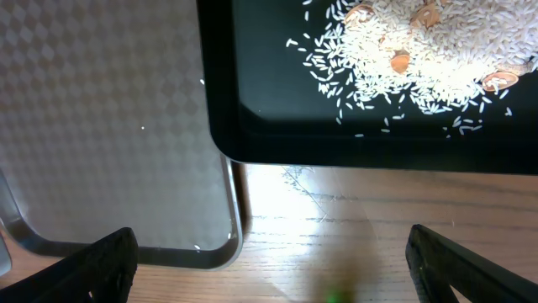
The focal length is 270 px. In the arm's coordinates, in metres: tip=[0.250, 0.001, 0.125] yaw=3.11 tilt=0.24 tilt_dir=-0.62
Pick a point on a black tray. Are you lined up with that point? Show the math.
Black tray: at (273, 125)
Spot straight below the gripper: (299, 151)
Gap right in the image ≈ -0.023 m
Gap up in the image ≈ 0.014 m
Image right, in the arm's axes = (cos(yaw), sin(yaw)) = (cos(3.11), sin(3.11)) = (-1.000, 0.032)
Image up, in the arm's axes = (-sin(yaw), cos(yaw)) = (-0.032, -1.000)
Move = gap right × image right + gap up × image up = -0.023 × (-1.000, 0.032) + 0.014 × (-0.032, -1.000) = (0.023, -0.015) m
Goal = tip + move = (0.250, 0.001) + (0.023, -0.015) = (0.273, -0.014) m
Distance to move = √(0.023² + (-0.015)²) = 0.027 m
Lined up (within 0.02 m)? 0.027 ≥ 0.02, so no
